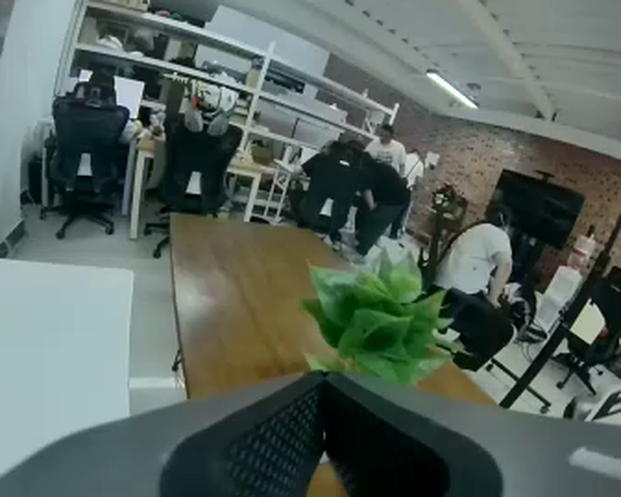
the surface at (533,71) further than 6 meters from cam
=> no
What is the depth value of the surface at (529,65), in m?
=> 2.787 meters
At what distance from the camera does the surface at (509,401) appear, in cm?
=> 79.0 centimeters
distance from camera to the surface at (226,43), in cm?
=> 265.2 centimeters
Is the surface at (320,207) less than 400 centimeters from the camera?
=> yes
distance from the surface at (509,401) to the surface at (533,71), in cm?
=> 447.3 centimeters
